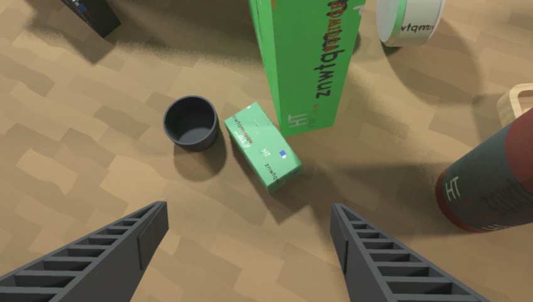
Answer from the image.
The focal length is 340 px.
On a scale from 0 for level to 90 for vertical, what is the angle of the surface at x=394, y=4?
90°
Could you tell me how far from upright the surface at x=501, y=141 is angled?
0°
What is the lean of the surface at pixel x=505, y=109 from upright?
0°
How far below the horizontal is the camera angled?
69°
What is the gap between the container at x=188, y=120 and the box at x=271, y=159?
0.006 m
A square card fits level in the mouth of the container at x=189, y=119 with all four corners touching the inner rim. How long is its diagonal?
0.043 m
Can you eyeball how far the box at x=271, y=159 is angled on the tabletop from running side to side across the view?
57°
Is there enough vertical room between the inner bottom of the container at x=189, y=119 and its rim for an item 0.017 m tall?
yep
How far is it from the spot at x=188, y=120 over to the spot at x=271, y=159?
0.094 m
